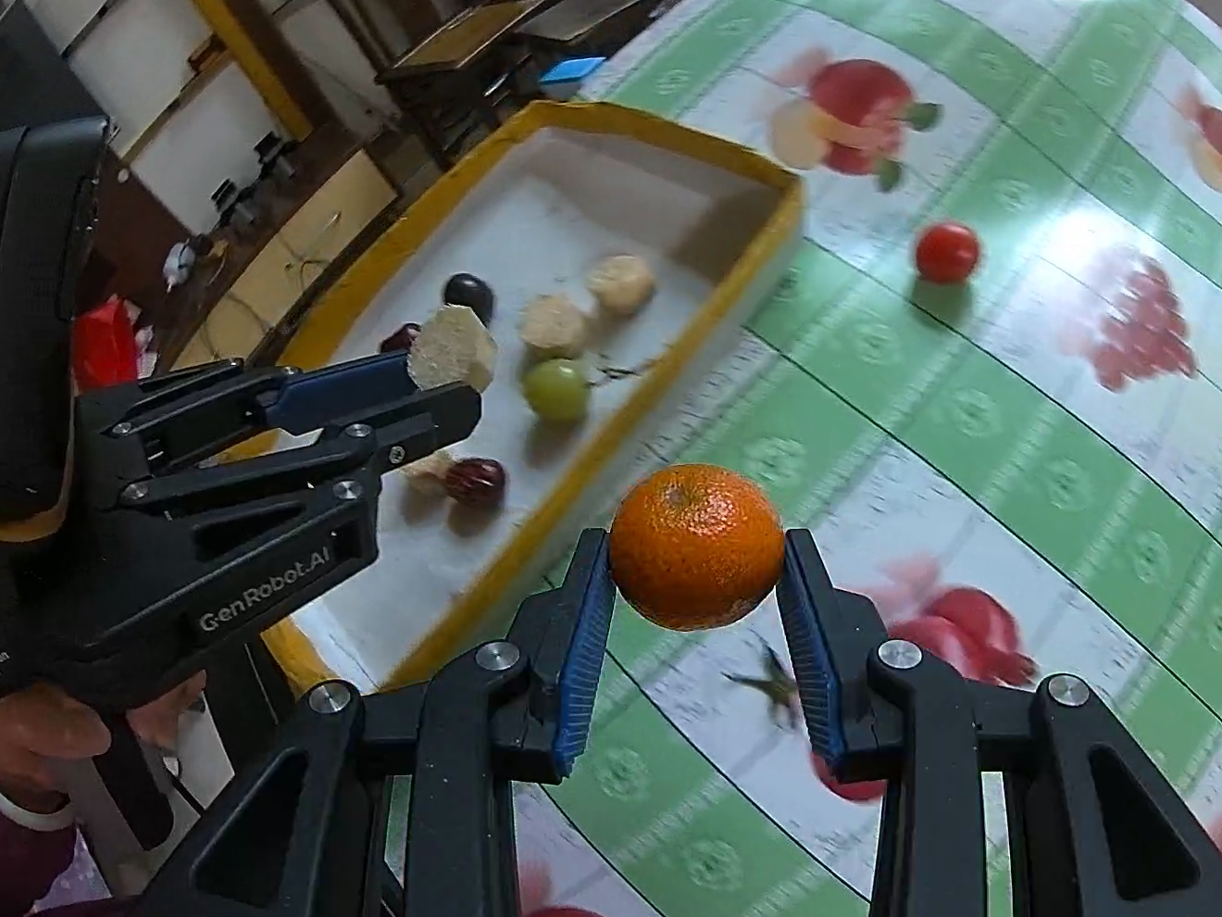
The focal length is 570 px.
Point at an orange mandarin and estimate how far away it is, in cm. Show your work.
Pixel: (695, 546)
Opposite edges: (609, 547), (783, 547)
Span in the image = 783 - 609 = 174 px
Actual span ≈ 3.5 cm
Depth = focal length · actual span / span in the image = 570 · 3.5 / 174 = 11.5 cm
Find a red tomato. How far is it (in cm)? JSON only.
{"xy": [945, 252], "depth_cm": 22.2}
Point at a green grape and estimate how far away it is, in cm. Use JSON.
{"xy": [553, 390], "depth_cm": 22.7}
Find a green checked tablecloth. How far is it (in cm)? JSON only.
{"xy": [1005, 410], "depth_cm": 20.7}
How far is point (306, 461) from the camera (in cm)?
11.1
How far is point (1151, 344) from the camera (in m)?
0.20
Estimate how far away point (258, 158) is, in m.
1.35
